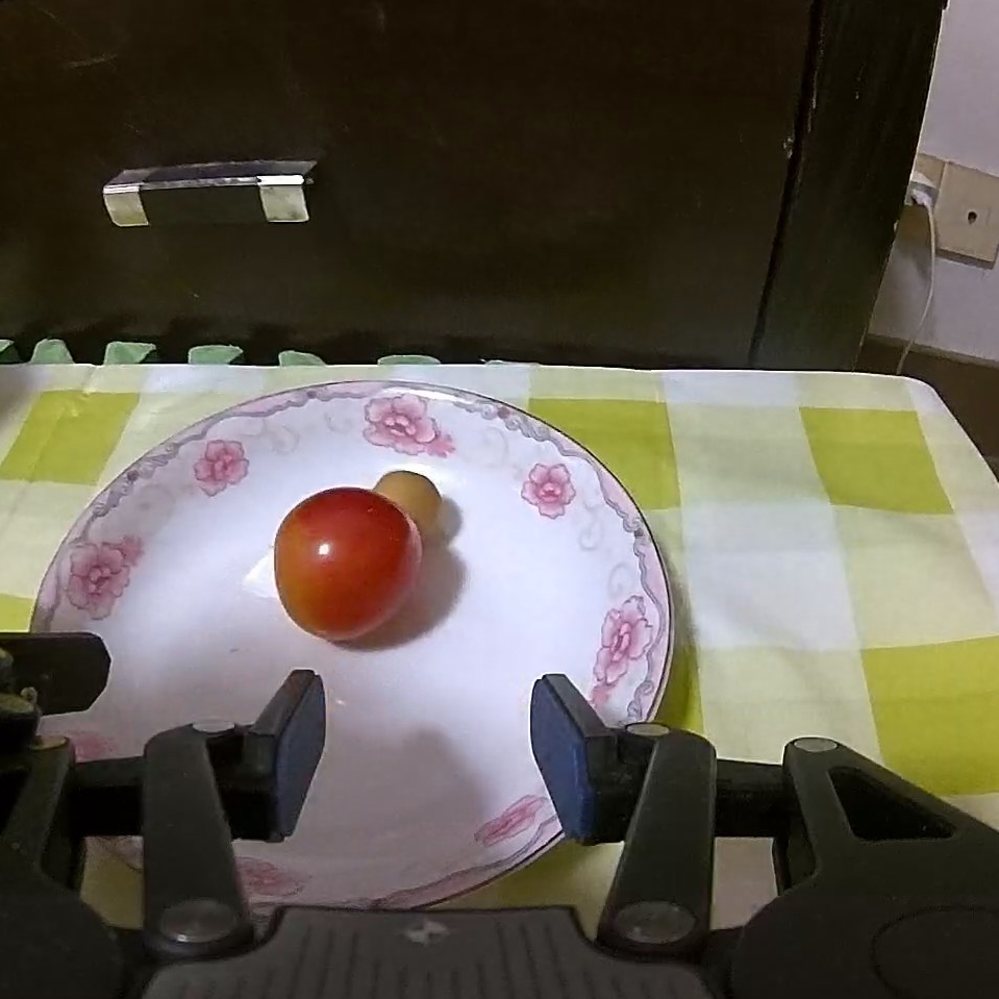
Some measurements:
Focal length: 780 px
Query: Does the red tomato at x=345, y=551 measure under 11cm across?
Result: yes
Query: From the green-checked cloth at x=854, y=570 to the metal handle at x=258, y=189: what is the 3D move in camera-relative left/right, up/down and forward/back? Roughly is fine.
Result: left 21cm / up 14cm / forward 4cm
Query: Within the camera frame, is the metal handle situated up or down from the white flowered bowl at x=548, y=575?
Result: up
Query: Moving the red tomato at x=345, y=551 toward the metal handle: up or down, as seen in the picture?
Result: up
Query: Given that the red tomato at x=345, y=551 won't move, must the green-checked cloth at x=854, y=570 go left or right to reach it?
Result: left
